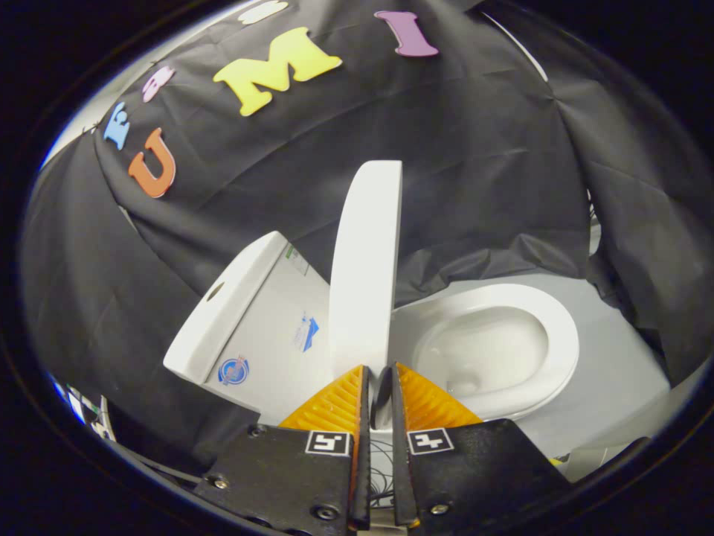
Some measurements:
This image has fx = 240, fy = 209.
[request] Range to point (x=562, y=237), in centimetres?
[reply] 72.6
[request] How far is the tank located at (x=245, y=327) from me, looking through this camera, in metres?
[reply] 0.323
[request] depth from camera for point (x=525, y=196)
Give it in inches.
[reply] 29.2
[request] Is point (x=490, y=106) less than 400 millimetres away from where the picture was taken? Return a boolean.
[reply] False
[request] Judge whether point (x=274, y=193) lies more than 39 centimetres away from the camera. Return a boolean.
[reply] True
